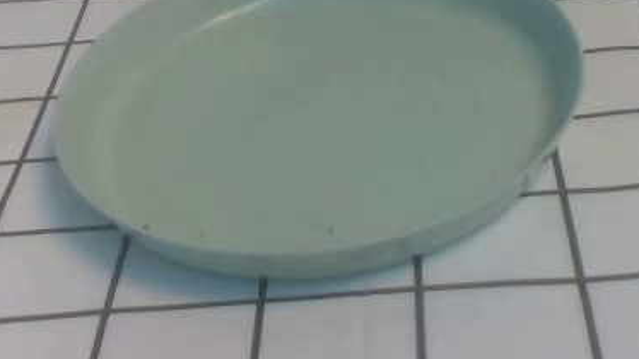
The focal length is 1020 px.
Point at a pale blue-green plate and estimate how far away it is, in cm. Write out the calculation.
Position in the image: (322, 110)
Edge pixels: (58, 111), (571, 111)
Size in pixels = 571 − 58 = 513 px
Physical size ≈ 17.8 cm
Distance from the camera = focal length × physical size / size in pixels = 1020 × 17.8 / 513 = 35.4 cm
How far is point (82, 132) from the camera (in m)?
0.364
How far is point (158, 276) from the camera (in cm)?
32.5
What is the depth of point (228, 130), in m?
0.375
